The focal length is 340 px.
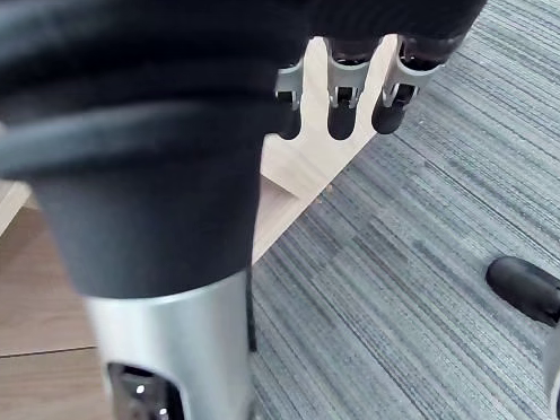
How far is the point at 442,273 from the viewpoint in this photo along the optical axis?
56.2cm

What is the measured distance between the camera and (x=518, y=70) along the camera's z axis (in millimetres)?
583

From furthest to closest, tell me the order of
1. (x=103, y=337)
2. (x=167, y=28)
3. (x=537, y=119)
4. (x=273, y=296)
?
(x=273, y=296)
(x=537, y=119)
(x=103, y=337)
(x=167, y=28)

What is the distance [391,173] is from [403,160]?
3.2 cm

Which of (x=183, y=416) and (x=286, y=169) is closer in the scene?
(x=183, y=416)

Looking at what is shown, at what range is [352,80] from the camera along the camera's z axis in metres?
0.157

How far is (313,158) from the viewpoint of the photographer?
0.656 m

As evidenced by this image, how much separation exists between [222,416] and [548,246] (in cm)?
60.7

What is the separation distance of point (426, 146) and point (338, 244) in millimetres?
247

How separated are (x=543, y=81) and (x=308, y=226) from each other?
480 mm

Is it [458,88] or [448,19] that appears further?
[458,88]

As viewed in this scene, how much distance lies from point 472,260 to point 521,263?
6.7cm

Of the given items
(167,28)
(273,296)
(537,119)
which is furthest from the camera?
(273,296)

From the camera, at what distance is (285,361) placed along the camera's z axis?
0.652 m

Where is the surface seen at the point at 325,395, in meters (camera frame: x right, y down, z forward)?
(0.083, 0.334, 0.601)

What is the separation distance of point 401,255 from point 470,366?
0.653ft

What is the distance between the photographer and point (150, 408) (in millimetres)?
61

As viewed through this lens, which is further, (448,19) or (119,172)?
(448,19)

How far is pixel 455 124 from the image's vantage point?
61.2 cm

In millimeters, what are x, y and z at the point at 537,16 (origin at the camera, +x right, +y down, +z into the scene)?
(459, -345, 589)

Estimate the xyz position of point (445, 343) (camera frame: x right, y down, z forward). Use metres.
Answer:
(0.268, 0.216, 0.535)

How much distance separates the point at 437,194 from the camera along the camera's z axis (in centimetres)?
59.6

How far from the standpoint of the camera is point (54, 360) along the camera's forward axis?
0.498 meters
